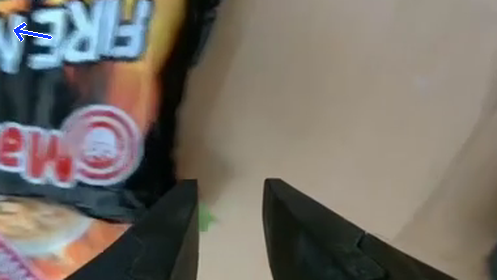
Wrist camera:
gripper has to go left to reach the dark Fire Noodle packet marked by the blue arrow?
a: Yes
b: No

a: Yes

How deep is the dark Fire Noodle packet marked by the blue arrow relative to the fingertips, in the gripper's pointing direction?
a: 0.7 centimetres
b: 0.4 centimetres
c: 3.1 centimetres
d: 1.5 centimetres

c: 3.1 centimetres

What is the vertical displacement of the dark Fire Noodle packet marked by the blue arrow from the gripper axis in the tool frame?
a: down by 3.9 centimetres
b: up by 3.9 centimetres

b: up by 3.9 centimetres

